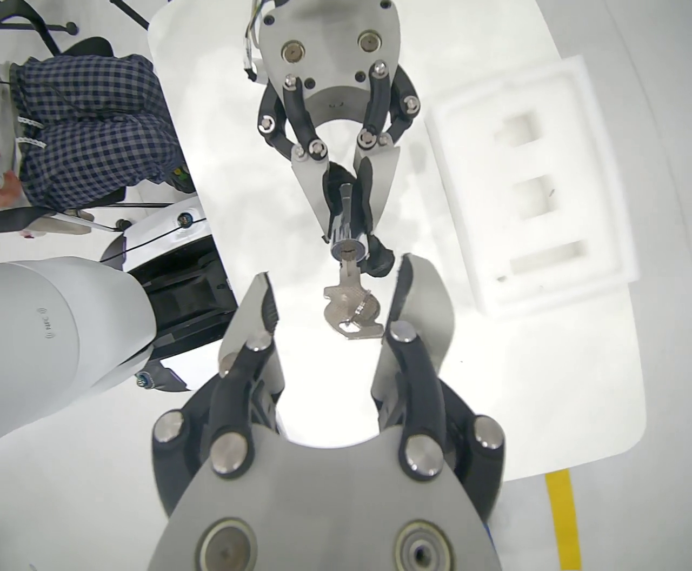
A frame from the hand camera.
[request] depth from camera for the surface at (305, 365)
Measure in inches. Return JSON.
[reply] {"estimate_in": 18.3}
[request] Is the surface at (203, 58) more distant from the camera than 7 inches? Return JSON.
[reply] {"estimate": true}
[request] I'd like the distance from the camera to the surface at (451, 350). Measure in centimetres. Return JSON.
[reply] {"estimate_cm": 41.1}
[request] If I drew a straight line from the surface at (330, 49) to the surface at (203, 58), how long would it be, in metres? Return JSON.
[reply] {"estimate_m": 0.450}
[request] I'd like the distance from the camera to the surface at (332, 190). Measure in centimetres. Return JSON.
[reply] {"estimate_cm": 15.9}
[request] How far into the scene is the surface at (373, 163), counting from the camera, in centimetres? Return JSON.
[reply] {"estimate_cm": 13.2}
